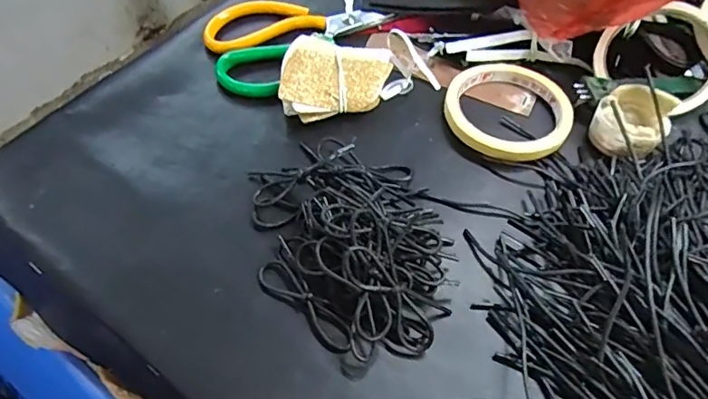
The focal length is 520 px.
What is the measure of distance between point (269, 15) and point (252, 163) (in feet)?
0.50

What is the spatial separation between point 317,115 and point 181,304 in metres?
0.16

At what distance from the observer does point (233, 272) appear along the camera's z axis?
1.077 feet

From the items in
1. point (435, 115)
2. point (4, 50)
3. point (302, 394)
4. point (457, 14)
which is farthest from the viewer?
point (4, 50)

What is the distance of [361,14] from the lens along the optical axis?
1.482 ft

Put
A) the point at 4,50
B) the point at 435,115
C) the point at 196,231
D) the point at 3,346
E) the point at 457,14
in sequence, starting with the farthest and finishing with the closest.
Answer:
the point at 4,50, the point at 3,346, the point at 457,14, the point at 435,115, the point at 196,231

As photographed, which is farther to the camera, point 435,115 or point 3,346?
point 3,346

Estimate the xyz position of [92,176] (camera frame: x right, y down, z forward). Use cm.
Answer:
(-18.0, -1.6, 35.9)

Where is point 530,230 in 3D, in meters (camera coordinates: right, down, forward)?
(0.118, 0.021, 0.348)

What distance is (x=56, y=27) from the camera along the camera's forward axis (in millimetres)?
1138

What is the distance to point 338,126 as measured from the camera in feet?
1.29

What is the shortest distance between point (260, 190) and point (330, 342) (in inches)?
4.59

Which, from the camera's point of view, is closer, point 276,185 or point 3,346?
point 276,185

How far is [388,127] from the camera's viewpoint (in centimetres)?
39.5

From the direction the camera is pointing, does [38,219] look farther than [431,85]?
No

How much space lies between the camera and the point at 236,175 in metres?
0.37

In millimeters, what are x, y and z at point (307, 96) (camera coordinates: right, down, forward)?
(-34, -76, 382)

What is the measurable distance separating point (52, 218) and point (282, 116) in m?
0.17

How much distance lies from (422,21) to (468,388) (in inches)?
12.01

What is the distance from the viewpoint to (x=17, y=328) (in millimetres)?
346

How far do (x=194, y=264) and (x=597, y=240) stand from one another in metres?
0.26

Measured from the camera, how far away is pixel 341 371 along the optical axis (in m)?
0.29

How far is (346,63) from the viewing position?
39.9 cm
